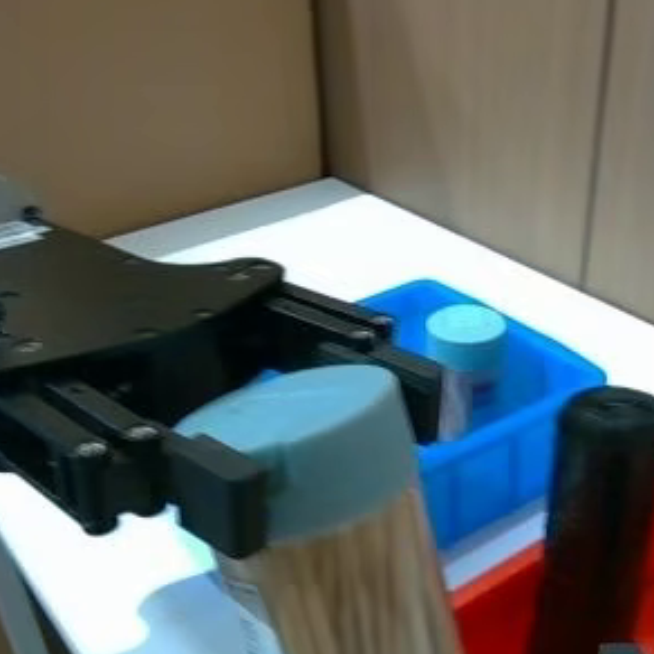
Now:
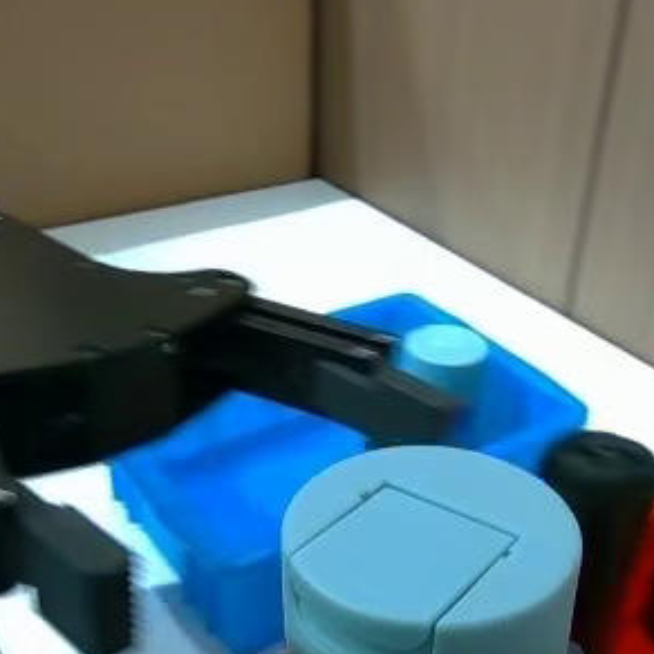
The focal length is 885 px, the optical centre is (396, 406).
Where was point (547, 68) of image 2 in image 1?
[544, 50]
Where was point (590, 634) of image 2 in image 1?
[619, 587]
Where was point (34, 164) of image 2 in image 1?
[59, 186]
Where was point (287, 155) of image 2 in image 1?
[300, 157]
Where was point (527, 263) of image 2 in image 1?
[539, 241]
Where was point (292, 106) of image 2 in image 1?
[300, 109]
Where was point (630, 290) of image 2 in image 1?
[641, 259]
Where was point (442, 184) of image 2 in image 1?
[451, 172]
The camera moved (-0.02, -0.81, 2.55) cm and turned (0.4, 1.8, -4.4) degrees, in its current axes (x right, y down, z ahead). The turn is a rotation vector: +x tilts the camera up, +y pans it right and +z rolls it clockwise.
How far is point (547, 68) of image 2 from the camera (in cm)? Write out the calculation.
Same point in image 1: (544, 50)
Lens distortion: small
With the camera's turn undone = (544, 50) rotated by (-0.4, -1.8, 4.4) degrees = (542, 70)
Shift in x = 542 - 547 = -5 px, too small to triangulate
Estimated depth ≈ 68.2 cm
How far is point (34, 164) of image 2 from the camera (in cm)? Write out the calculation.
Same point in image 1: (59, 186)
Lens distortion: small
With the camera's turn undone = (59, 186) rotated by (-0.4, -1.8, 4.4) degrees = (45, 163)
Shift in x = 45 - 34 = 11 px
Pixels from centre = 45 - 396 = -351 px
Depth = (focal length × move right - pixels from centre × move ahead) / shift = (885 × (-0.02) - (-351) × 2.55) / 11 = (-17.7 - (-895.05)) / 11 = 877.35 / 11 = 79.8 cm
